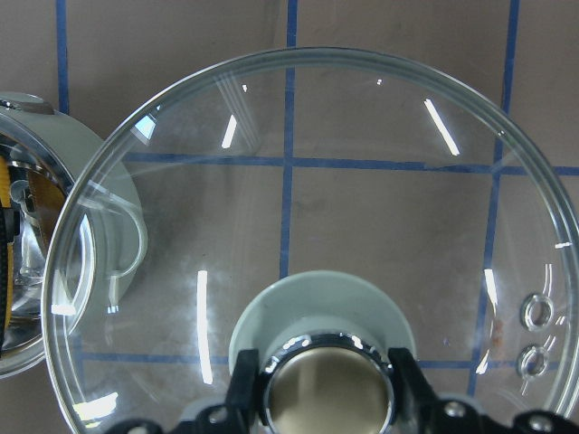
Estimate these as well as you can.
estimated depth of pixel (521, 67): 450 mm.
deeper object, pixel (232, 32) vs pixel (343, 336): Pixel (232, 32).
pixel (303, 161) distance from viewpoint: 462 mm.
pixel (15, 229) depth (from camera): 366 mm.
pixel (403, 372) depth: 136 mm.
Distance (pixel (378, 378), pixel (15, 229)): 362 mm.
